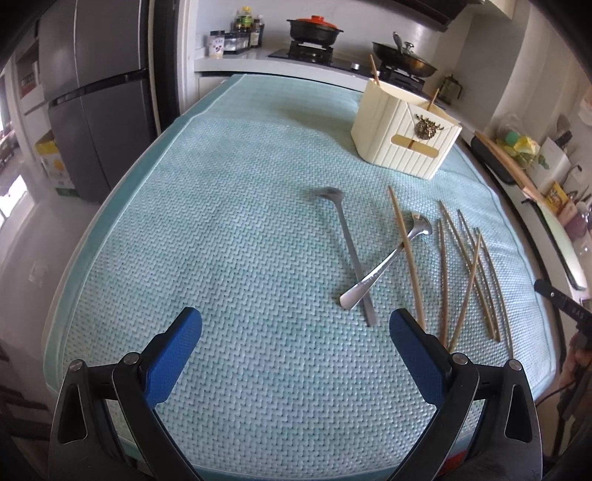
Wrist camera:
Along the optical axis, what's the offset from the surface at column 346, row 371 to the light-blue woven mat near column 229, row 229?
The depth offset of the light-blue woven mat near column 229, row 229 relative to the surface at column 346, row 371 is 65 mm.
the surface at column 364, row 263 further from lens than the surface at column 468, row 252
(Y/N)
N
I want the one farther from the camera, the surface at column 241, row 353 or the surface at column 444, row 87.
Comparing the surface at column 241, row 353 with the surface at column 444, row 87, the object at greater depth is the surface at column 444, row 87.
